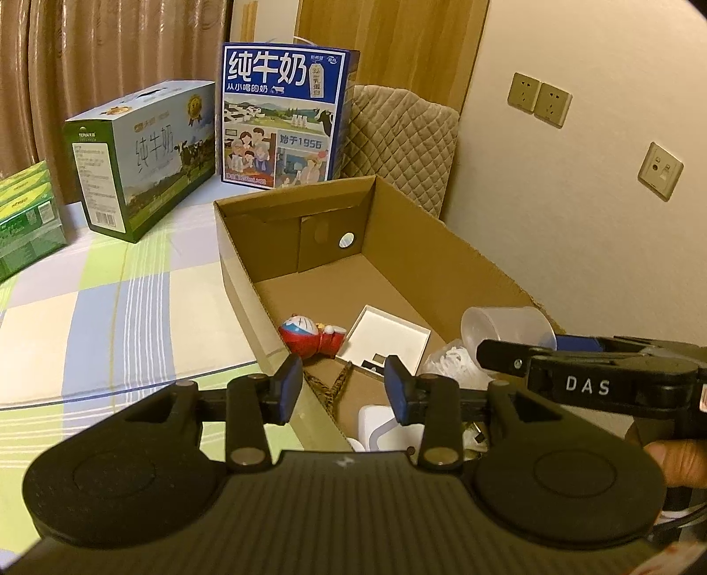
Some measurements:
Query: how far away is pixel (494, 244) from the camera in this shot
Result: 84.2 centimeters
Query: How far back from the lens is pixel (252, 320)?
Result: 26.5 centimeters
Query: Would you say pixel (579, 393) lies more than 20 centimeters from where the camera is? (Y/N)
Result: N
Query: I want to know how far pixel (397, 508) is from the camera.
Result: 4.7 centimeters
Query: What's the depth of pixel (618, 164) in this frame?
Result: 47.4 centimeters
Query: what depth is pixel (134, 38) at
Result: 81.3 centimeters
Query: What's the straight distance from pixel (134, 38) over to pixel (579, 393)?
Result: 152.4 centimeters
